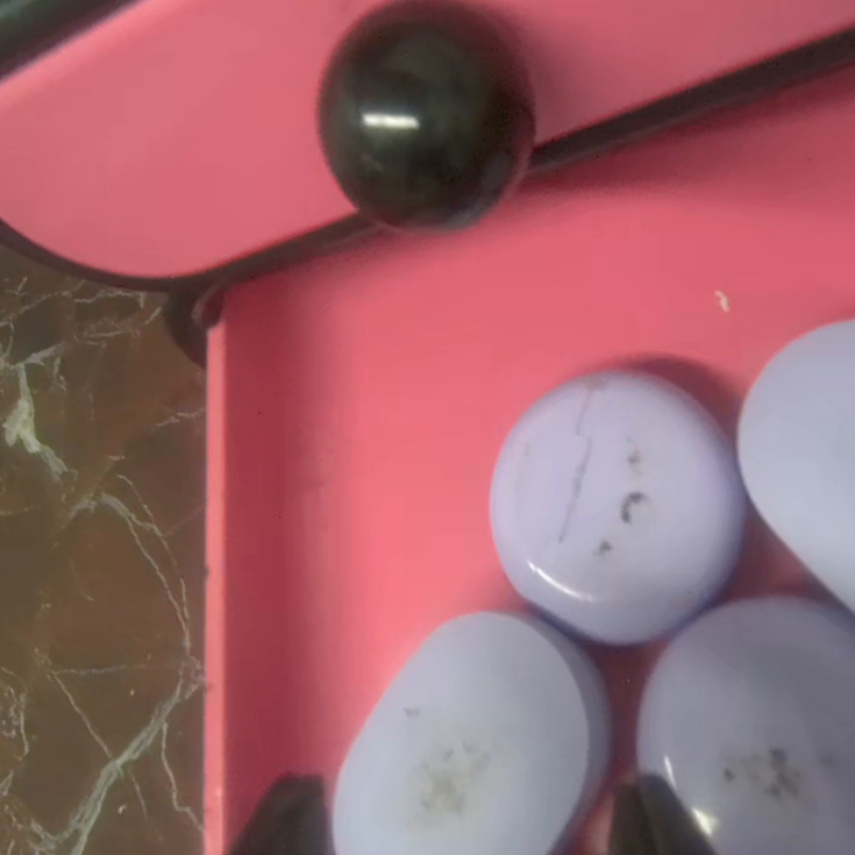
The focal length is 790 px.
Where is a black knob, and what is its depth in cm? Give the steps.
Position in the image: (422, 102)
Opposite edges: (319, 114), (532, 114)
Span in pixels = 532 - 319 = 213 px
Real span ≈ 2.8 cm
Depth = focal length · real span / span in pixels = 790 · 2.8 / 213 = 10.4 cm
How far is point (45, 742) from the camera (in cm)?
30.2
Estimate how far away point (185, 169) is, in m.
0.135
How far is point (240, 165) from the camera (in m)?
0.135
